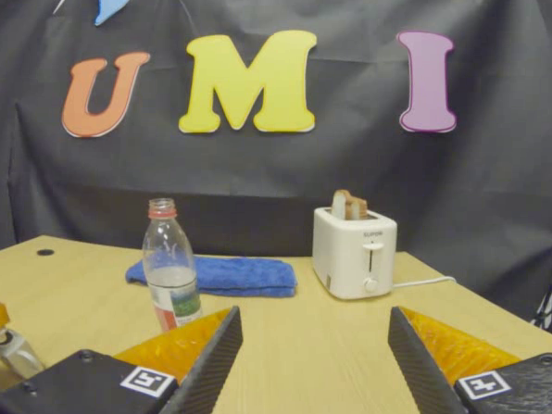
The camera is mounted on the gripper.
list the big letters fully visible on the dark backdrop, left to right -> U, M, I
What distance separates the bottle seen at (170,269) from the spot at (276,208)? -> Around 0.450 m
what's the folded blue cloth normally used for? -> wiping or drying things
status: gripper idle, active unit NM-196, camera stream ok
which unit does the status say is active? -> NM-196
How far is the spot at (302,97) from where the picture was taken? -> Around 0.678 m
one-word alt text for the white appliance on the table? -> Toaster
